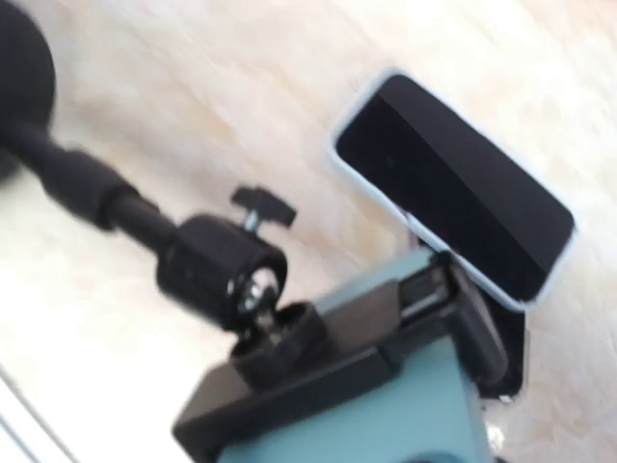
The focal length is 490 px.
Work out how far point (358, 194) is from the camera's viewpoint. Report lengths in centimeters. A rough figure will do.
29 cm
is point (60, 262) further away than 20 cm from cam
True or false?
true
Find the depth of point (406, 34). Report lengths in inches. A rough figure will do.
12 in
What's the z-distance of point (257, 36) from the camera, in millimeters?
299 mm
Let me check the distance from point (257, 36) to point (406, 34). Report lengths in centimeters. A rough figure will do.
10 cm
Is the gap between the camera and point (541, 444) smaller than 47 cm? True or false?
true
